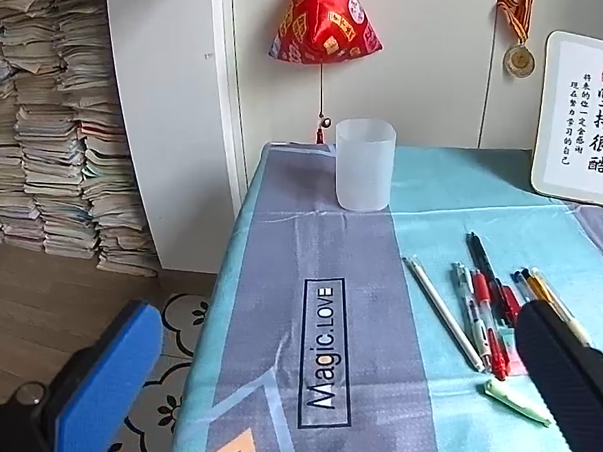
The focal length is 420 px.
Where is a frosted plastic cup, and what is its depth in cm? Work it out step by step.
Location: (369, 160)
Edges: (365, 119), (365, 211)
Span in pixels = 211 − 119 = 92 px
True span ≈ 11.4 cm
Depth = focal length × true span / span in pixels = 420 × 11.4 / 92 = 52.0 cm
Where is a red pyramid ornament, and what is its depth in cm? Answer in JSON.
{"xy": [324, 27], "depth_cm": 63.2}
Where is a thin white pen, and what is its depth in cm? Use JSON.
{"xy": [411, 263], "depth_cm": 43.5}
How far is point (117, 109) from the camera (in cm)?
89.3
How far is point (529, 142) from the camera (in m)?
0.889
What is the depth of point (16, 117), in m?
0.927
